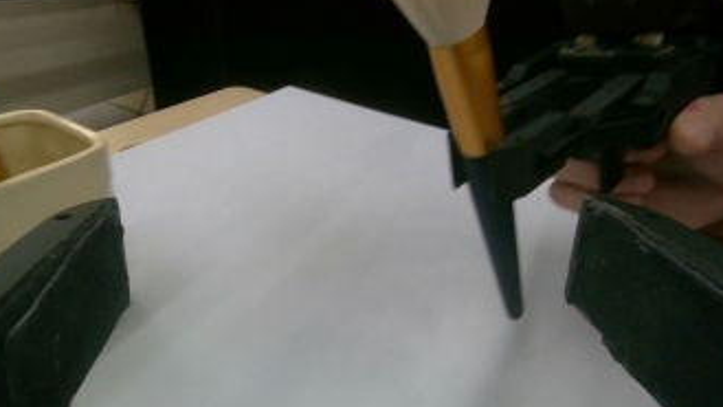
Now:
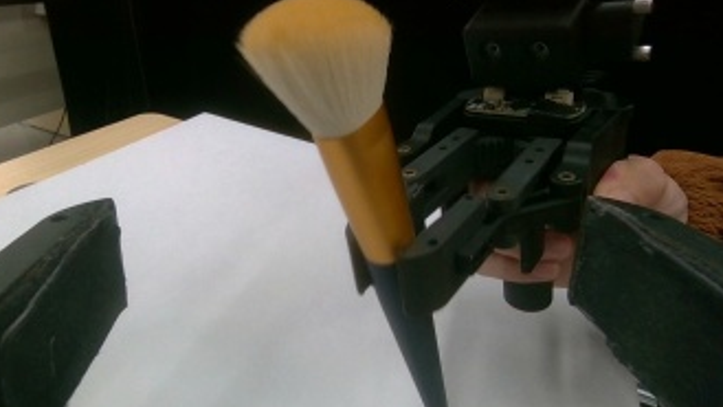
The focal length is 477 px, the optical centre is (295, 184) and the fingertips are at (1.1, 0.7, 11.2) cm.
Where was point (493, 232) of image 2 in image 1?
[572, 140]
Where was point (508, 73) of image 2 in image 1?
[600, 19]
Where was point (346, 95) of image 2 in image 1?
[458, 9]
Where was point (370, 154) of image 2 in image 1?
[473, 62]
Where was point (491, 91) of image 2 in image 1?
[583, 37]
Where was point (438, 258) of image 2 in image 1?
[522, 153]
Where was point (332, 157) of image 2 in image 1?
[443, 61]
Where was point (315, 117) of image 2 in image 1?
[433, 27]
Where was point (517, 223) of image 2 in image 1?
[595, 137]
